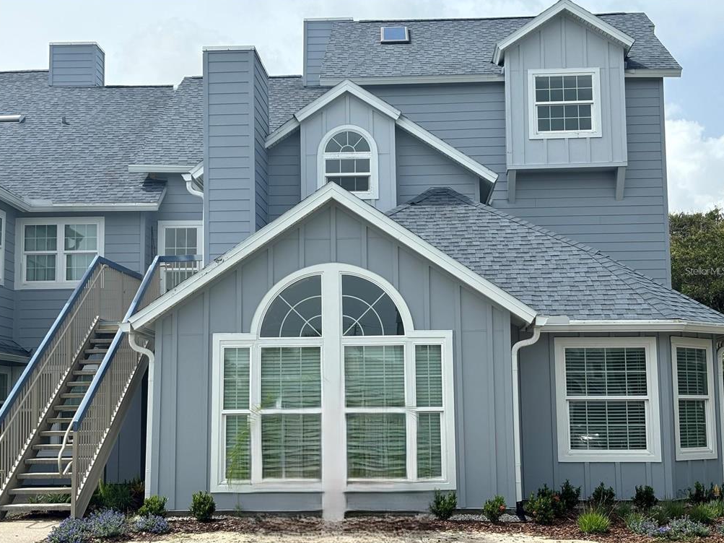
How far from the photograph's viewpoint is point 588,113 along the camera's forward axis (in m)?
18.2

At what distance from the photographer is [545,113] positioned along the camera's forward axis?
1841 centimetres

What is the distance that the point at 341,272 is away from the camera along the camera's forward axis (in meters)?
12.1

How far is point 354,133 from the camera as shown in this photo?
17.0m

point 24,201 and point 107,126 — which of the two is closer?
point 24,201

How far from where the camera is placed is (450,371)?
469 inches

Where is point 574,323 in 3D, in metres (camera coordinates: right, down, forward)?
(2.97, 0.73, 12.76)

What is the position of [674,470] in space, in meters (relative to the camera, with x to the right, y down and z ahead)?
(4.44, 2.83, 12.98)

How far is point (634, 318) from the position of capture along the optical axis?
42.2 ft

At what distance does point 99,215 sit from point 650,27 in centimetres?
1280

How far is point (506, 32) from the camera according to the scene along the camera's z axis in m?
21.1

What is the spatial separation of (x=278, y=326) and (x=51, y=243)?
7.84 metres

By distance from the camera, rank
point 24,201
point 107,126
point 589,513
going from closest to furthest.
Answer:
1. point 589,513
2. point 24,201
3. point 107,126

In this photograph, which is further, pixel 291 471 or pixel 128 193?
pixel 128 193

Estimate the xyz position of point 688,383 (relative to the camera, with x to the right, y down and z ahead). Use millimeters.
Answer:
(4857, 1667, 13554)

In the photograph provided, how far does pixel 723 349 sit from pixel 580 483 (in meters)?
3.52

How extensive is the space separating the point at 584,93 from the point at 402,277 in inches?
326

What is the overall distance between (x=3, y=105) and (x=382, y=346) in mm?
13897

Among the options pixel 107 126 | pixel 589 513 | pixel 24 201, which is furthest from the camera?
pixel 107 126

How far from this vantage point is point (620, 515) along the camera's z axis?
11738 mm

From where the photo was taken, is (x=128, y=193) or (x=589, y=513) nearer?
(x=589, y=513)

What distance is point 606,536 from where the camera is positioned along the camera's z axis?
35.1ft

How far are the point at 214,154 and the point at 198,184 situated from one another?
5.16 ft
